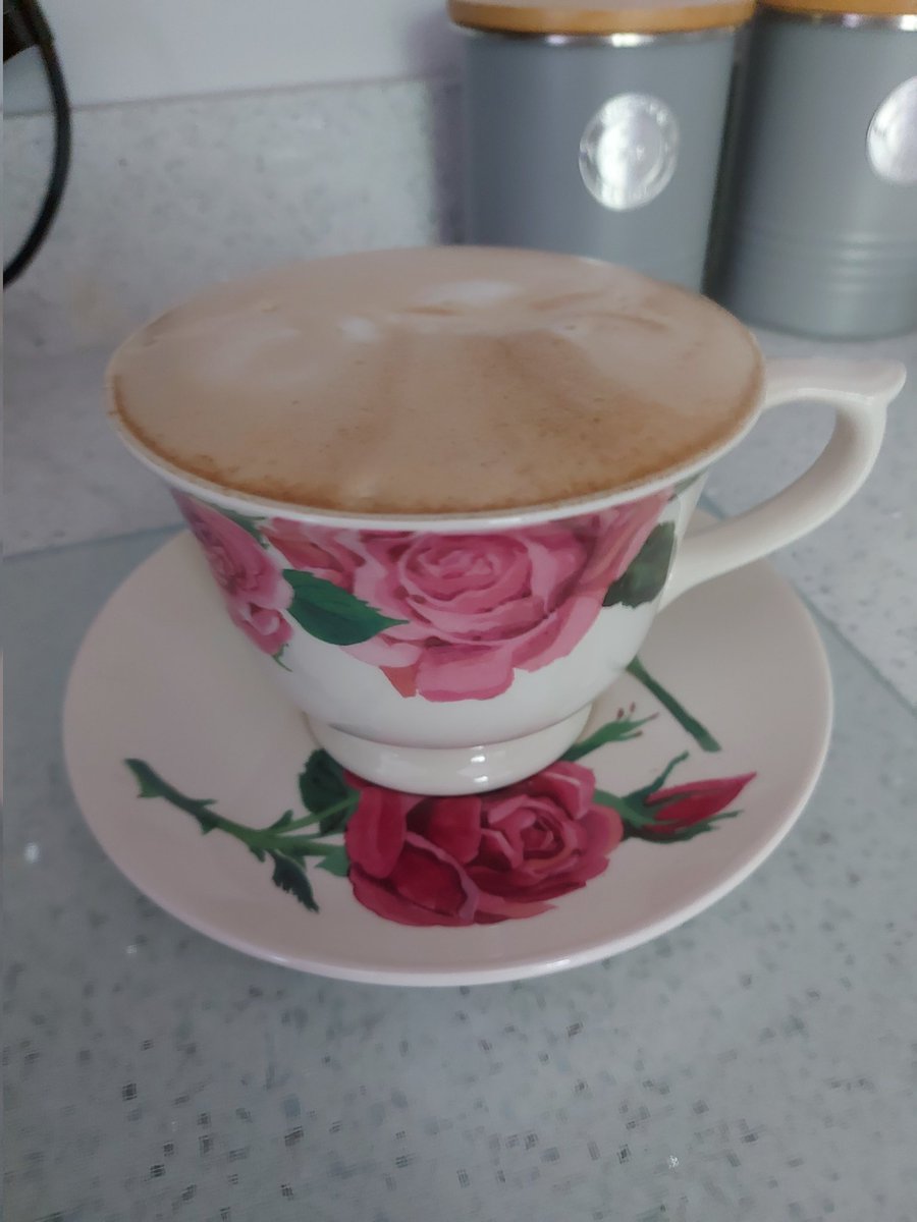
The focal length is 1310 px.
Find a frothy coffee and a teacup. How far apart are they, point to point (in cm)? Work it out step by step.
Frothy coffee: at (436, 379), depth ≈ 22.2 cm
Teacup: at (489, 585), depth ≈ 21.5 cm
Gap across the image ≈ 3.6 cm
Depth gap = 22.2 − 21.5 = 0.7 cm
Distance = √(gap across the image² + depth gap²) = √(3.6² + 0.7²) = 3.7 cm
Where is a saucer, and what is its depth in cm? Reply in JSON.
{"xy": [442, 857], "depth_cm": 24.5}
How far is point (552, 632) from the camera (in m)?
0.23
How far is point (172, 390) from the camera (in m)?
0.22
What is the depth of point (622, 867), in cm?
23.6
